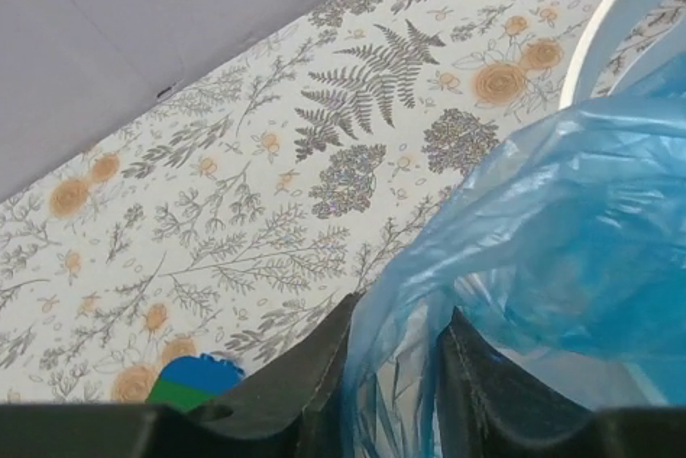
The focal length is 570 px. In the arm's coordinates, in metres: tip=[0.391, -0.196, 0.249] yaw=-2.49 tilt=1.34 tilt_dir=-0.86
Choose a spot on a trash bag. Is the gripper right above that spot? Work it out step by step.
Trash bag: at (663, 244)
Where the gripper would land: (400, 310)
Error right in the image ≈ 0.074 m
Error up in the image ≈ 0.024 m
Image right, in the arm's axes = (cos(yaw), sin(yaw)) = (cos(-2.49), sin(-2.49)) = (-0.795, -0.606)
Image up, in the arm's axes = (-sin(yaw), cos(yaw)) = (0.606, -0.795)
Move = error right × image right + error up × image up = 0.074 × (-0.795, -0.606) + 0.024 × (0.606, -0.795) = (-0.044, -0.064) m
New position = tip + move = (0.391, -0.196) + (-0.044, -0.064) = (0.347, -0.260) m
Distance to move = √((-0.044)² + (-0.064)²) = 0.078 m
Lined up (within 0.02 m)? 0.078 ≥ 0.02, so no
